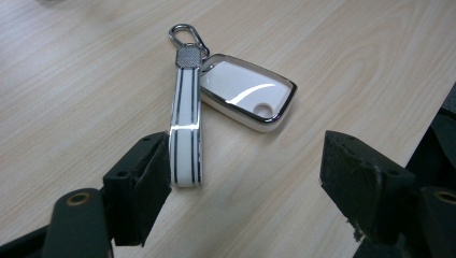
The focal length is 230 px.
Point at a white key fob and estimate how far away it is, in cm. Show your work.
Pixel: (245, 90)
Endpoints: (230, 116), (256, 65)
Size in pixels = sqrt((256 - 230)^2 + (116 - 65)^2) = 57 px
Actual size ≈ 4.0 cm
Distance from the camera = focal length * actual size / size in pixels = 230 * 4.0 / 57 = 16.1 cm
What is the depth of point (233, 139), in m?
0.150
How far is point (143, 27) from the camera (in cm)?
19.3
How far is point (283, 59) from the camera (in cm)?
18.2
